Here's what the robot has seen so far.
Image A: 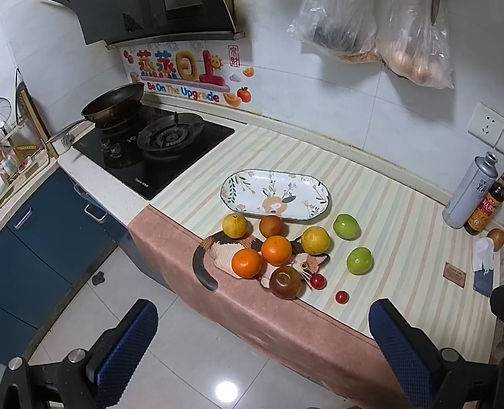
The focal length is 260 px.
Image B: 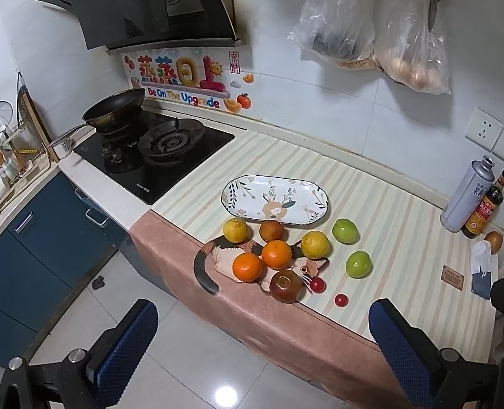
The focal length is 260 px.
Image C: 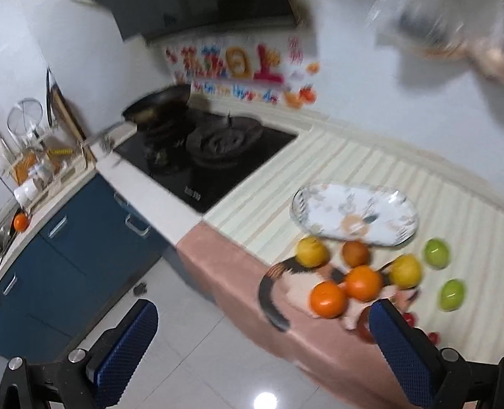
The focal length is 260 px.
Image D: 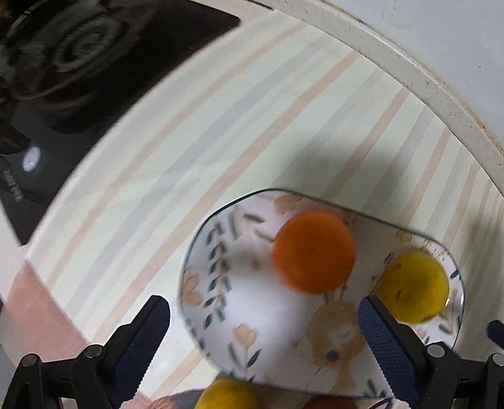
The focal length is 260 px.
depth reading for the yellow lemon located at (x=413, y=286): 6.2 inches.
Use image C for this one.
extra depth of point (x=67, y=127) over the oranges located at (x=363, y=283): 20.8 inches.
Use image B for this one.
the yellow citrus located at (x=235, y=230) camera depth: 22.7 inches.
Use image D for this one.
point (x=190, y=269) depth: 7.5 inches.
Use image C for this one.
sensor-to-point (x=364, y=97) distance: 23.6 inches.
